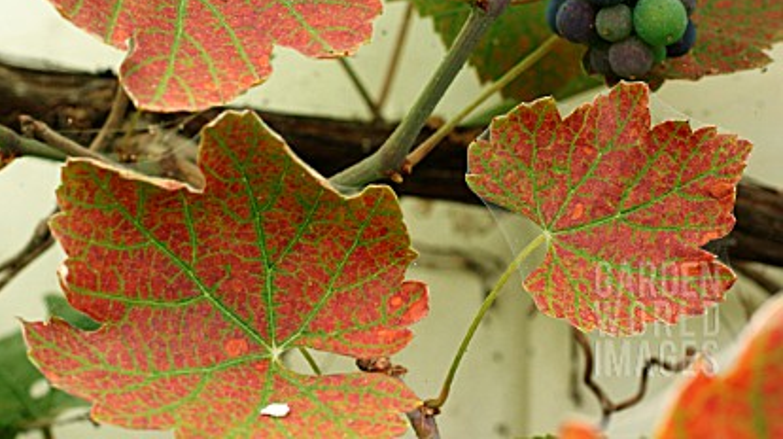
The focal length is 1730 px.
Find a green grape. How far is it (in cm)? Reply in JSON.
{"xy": [659, 17], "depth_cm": 41.0}
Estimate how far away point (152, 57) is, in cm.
35.1
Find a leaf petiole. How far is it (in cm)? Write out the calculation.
Position in the image: (481, 316)
Opposite edges: (430, 407), (541, 233)
Apparent size = √((541 - 430)² + (407 - 233)²) = 206 px
True size ≈ 4.5 cm
Depth = focal length × true size / apparent size = 1730 × 4.5 / 206 = 37.8 cm
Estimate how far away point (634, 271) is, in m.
0.384
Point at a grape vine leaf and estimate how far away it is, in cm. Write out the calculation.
Position in the image: (615, 205)
Opposite edges: (494, 122), (729, 284)
Apparent size = √((729 - 494)² + (284 - 122)²) = 285 px
True size ≈ 6.4 cm
Depth = focal length × true size / apparent size = 1730 × 6.4 / 285 = 38.8 cm
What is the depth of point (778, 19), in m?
0.479
